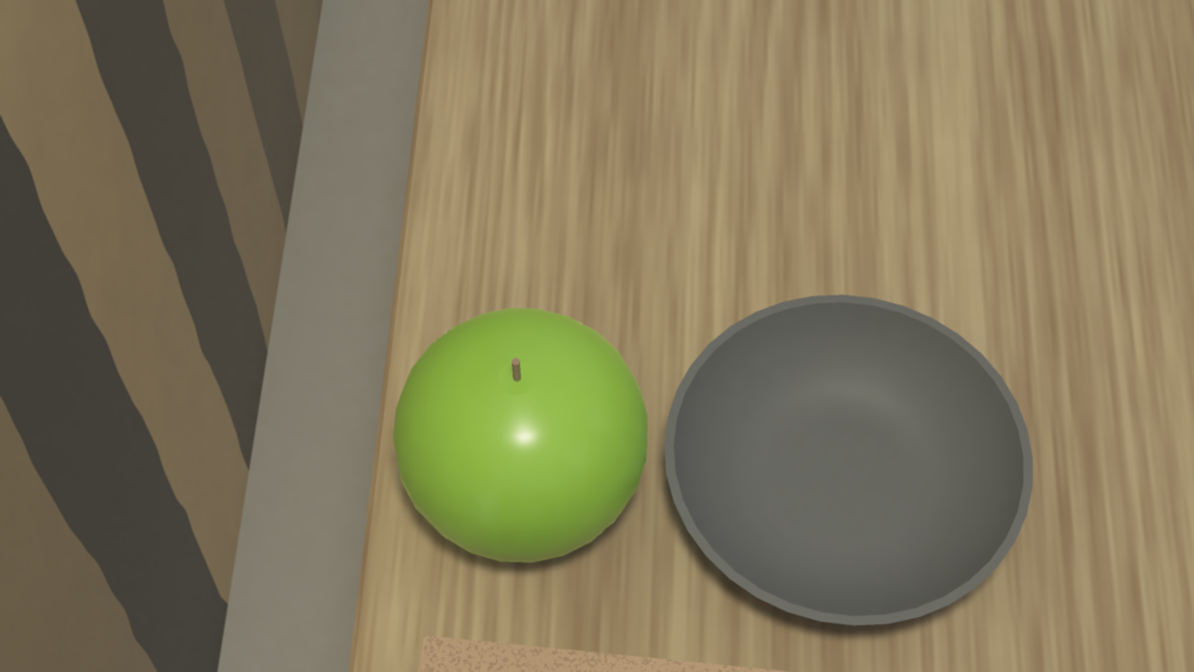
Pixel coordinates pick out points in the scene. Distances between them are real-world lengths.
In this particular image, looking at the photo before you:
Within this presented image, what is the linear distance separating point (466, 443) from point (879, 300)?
0.158 metres

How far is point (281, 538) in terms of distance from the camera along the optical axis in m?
1.360

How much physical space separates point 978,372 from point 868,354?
1.52 inches

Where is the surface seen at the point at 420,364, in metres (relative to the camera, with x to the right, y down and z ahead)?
(-0.055, 0.009, 0.574)

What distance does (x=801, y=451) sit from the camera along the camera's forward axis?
0.620 metres

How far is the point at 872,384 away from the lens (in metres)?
0.629

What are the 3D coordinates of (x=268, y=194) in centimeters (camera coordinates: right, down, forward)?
(-25.2, -10.8, 141.6)

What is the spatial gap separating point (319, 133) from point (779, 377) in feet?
3.217

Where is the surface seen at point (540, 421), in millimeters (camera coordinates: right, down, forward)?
(-17, 25, 549)

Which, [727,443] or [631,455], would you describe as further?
[727,443]

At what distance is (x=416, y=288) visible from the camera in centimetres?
65.7

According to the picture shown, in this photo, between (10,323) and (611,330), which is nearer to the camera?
(611,330)

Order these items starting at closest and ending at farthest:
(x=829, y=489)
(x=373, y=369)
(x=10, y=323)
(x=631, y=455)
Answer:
(x=631, y=455) < (x=829, y=489) < (x=10, y=323) < (x=373, y=369)

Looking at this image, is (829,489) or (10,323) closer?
(829,489)

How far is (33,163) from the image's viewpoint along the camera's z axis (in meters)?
0.870

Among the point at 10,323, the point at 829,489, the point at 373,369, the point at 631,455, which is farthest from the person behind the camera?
the point at 373,369

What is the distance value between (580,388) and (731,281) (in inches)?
4.75

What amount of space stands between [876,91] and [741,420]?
0.156m

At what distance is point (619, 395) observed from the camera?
1.853ft

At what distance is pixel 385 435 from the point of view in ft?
2.059

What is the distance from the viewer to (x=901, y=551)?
60.2 cm

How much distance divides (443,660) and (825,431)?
176 mm

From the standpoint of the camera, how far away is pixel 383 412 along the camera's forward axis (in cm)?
63.2
